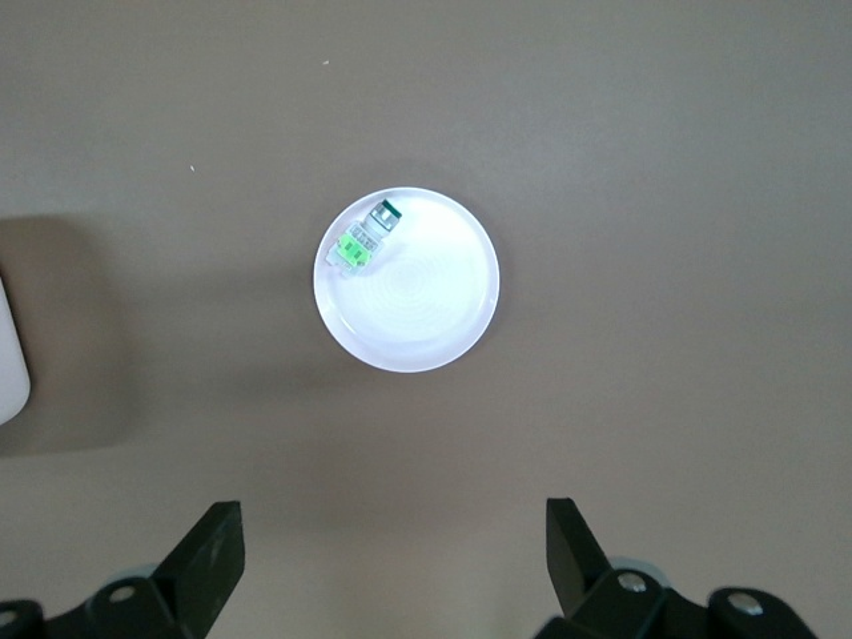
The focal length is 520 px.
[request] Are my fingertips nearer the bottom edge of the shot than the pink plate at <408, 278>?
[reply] yep
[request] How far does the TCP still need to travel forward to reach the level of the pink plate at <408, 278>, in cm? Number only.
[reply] 36.8
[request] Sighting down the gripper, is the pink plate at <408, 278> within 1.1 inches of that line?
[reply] nope
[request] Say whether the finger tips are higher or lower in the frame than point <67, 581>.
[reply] higher
